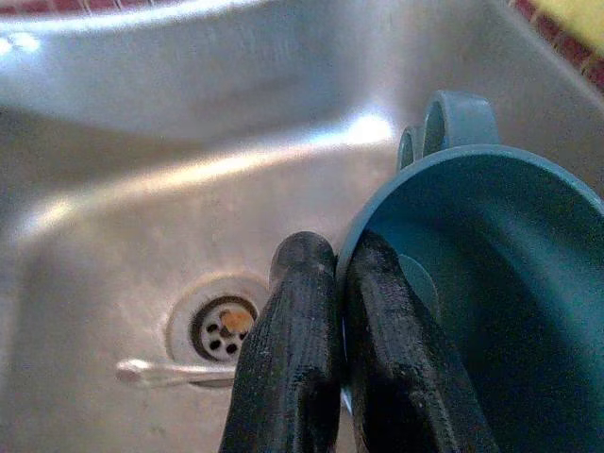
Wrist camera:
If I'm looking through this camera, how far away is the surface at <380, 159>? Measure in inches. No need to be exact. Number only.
12

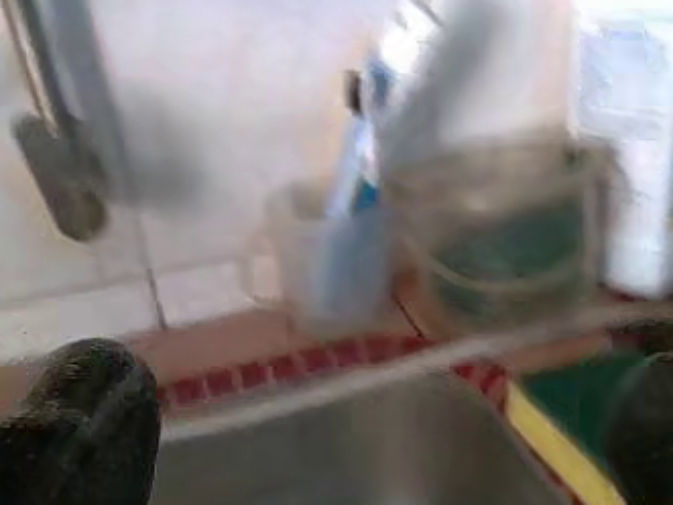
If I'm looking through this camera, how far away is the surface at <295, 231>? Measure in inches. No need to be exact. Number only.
18

